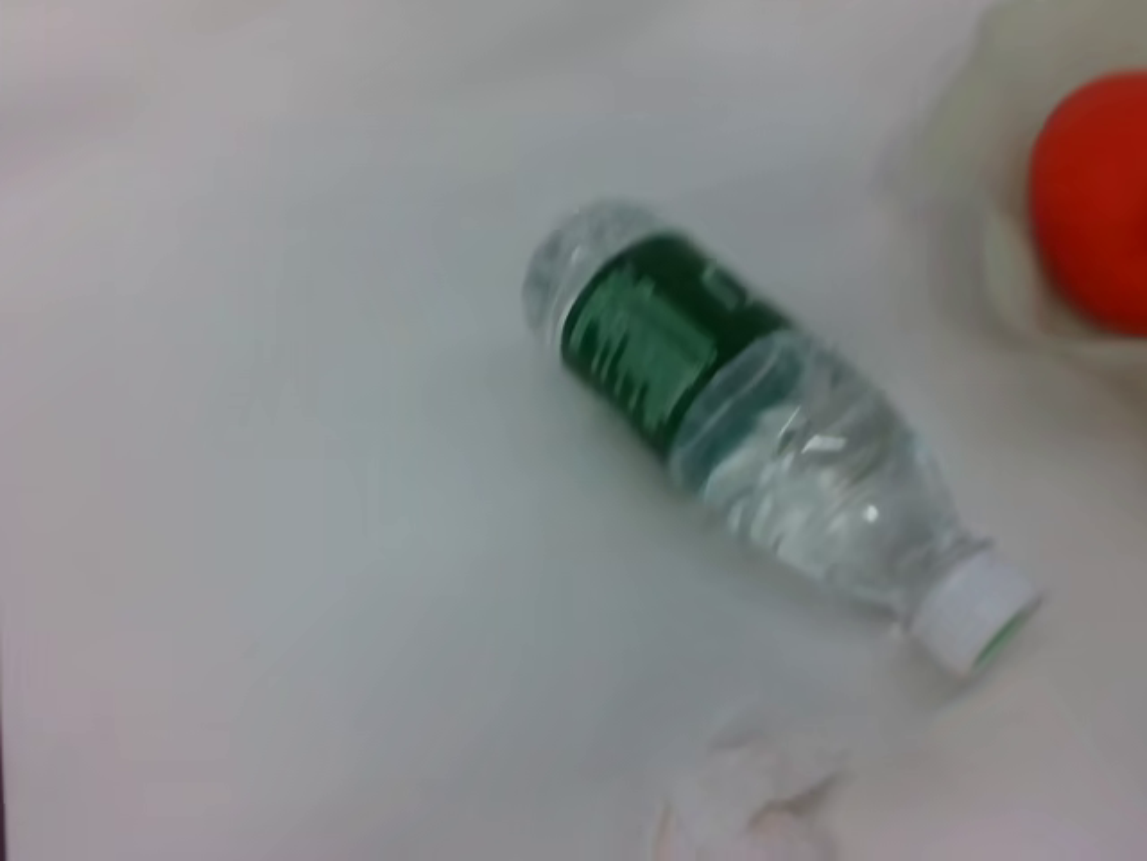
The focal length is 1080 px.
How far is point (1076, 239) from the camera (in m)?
0.340
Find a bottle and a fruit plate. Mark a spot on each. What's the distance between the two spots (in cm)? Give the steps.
Bottle: pixel (762, 422), depth ≈ 29.6 cm
Fruit plate: pixel (1042, 49), depth ≈ 38.4 cm
Gap in the image plane ≈ 17.2 cm
Depth gap = 38.4 - 29.6 = 8.8 cm
Distance = sqrt(gap in the image plane^2 + depth gap^2) = sqrt(17.2^2 + 8.8^2) = 19.3 cm
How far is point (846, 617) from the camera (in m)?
0.320
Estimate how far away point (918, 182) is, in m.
0.417
